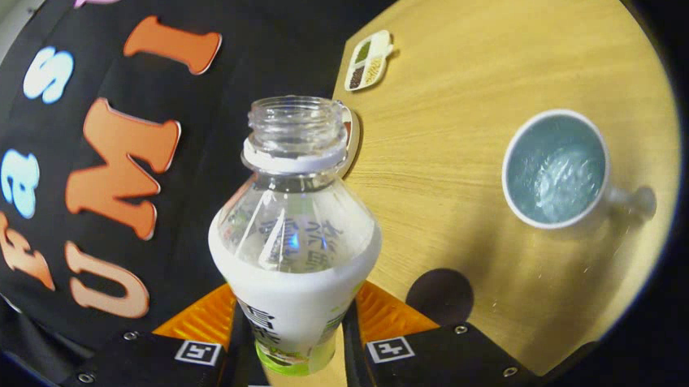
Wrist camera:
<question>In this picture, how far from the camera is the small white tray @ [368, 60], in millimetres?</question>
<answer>Roughly 593 mm.</answer>
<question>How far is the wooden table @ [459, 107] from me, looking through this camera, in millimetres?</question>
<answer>340 mm or so.</answer>
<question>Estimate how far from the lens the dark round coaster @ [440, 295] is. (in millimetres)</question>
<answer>I'd say 283 mm.</answer>
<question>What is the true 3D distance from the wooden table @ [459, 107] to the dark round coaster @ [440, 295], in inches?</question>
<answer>Close to 11.2 in.</answer>
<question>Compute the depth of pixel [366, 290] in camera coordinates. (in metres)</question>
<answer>Somewhere near 0.127 m.</answer>
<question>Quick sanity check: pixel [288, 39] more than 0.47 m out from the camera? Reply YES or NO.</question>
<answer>YES.</answer>
